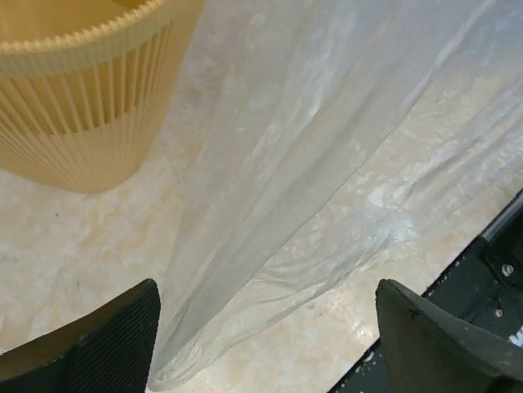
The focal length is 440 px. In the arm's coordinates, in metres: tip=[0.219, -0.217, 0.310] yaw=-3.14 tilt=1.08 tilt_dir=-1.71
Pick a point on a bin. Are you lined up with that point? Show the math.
Bin: pixel (29, 72)
Where the gripper would land, going straight down: (191, 309)
Offset right in the picture ~ -0.085 m
Offset up in the picture ~ 0.075 m
Picture right, in the arm's axes = (cos(yaw), sin(yaw)) = (cos(-3.14), sin(-3.14)) = (-1.000, -0.002)
Picture up, in the arm's axes = (-sin(yaw), cos(yaw)) = (0.002, -1.000)
Move = offset right * picture right + offset up * picture up = -0.085 * (-1.000, -0.002) + 0.075 * (0.002, -1.000) = (0.085, -0.075) m
Goal = tip + move = (0.219, -0.217) + (0.085, -0.075) = (0.304, -0.292) m
Distance to move = sqrt(0.085**2 + (-0.075)**2) = 0.113 m
Lined up (within 0.02 m)? 0.113 >= 0.02, so no
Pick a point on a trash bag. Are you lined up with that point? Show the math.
Trash bag: pixel (402, 94)
Where the gripper would land, going straight down: (191, 309)
Offset right in the picture ~ 0.234 m
Offset up in the picture ~ 0.253 m
Picture right, in the arm's axes = (cos(yaw), sin(yaw)) = (cos(-3.14), sin(-3.14)) = (-1.000, -0.002)
Picture up, in the arm's axes = (-sin(yaw), cos(yaw)) = (0.002, -1.000)
Move = offset right * picture right + offset up * picture up = 0.234 * (-1.000, -0.002) + 0.253 * (0.002, -1.000) = (-0.233, -0.253) m
Goal = tip + move = (0.219, -0.217) + (-0.233, -0.253) = (-0.014, -0.470) m
Distance to move = sqrt((-0.233)**2 + (-0.253)**2) = 0.344 m
Lined up (within 0.02 m)? 0.344 >= 0.02, so no
